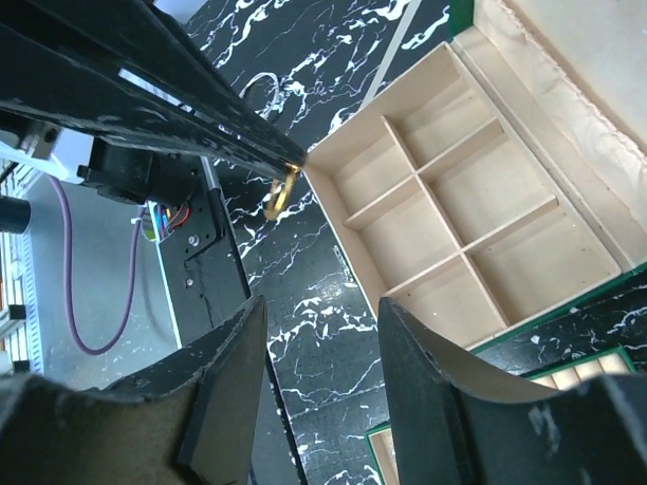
Prompt: What's the distance between pixel [554, 215] and pixel [635, 302], in centimeters? Round it.
Response: 9 cm

Prompt: How much farther off is pixel [140, 238] than pixel [473, 243], in centimeters? Round it.
Response: 29 cm

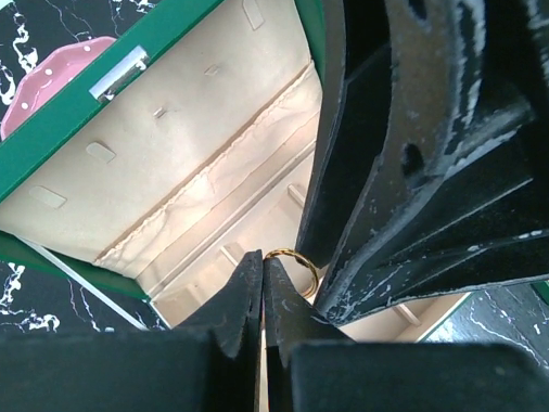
Prompt: What's the distance between pixel [152, 257] and pixel [48, 165], in centimeters? Round it.
Response: 14 cm

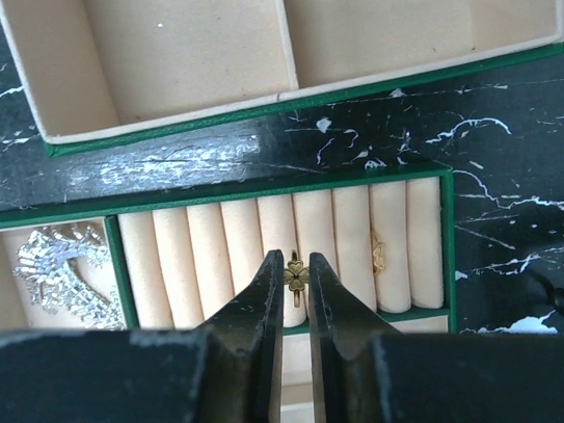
Prompt: What's the distance between pixel [540, 12] and pixel [384, 276], in centimeters? Round it.
Response: 12 cm

